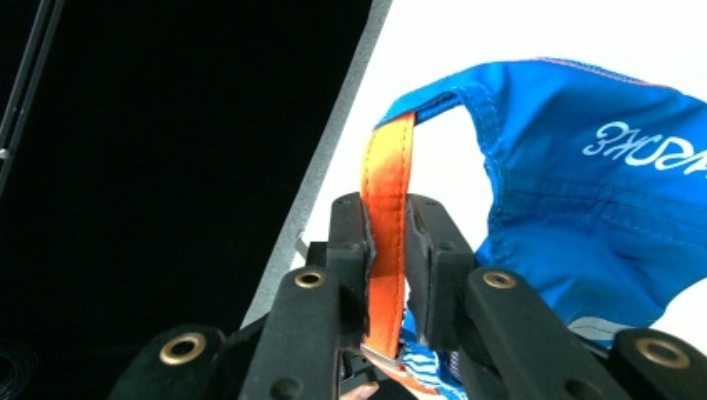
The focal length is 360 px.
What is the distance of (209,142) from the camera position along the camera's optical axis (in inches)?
44.14

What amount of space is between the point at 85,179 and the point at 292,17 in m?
0.74

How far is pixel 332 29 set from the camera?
1.18 m

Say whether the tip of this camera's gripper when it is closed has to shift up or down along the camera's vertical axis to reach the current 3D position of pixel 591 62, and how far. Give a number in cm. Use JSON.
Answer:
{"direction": "up", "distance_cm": 15.1}

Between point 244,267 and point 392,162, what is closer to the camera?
point 392,162

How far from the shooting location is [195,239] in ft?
4.18

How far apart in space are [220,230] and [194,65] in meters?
0.58

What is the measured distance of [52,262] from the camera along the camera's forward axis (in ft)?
3.35

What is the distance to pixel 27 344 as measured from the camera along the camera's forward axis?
109.7cm

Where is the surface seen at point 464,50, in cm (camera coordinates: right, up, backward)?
(15.2, 20.3, -49.3)

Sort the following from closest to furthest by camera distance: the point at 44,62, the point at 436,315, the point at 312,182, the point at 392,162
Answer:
the point at 436,315 → the point at 392,162 → the point at 44,62 → the point at 312,182

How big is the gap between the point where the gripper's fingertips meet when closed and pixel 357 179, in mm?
476

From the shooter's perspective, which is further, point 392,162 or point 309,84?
point 309,84

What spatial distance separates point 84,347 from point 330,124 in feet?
3.76

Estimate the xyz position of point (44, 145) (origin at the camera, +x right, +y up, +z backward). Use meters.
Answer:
(-0.745, 0.130, -0.868)

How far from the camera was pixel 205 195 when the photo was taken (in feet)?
3.98

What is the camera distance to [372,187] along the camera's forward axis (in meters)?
0.11

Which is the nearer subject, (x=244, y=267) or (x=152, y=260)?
(x=152, y=260)

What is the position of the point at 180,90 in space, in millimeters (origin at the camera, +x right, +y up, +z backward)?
(-474, 300, -995)

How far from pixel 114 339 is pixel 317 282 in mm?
1538

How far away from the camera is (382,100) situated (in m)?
0.58

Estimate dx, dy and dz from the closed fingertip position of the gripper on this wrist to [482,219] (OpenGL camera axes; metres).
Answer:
(0.144, -0.016, -0.313)

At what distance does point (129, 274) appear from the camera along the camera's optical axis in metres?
1.19

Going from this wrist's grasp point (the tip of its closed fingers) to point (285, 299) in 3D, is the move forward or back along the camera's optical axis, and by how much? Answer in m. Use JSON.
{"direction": "back", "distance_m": 0.047}

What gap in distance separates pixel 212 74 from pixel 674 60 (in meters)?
1.01

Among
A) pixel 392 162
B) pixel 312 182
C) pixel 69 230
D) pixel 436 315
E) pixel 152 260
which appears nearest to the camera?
pixel 436 315

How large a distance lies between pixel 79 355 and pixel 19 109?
2.832ft
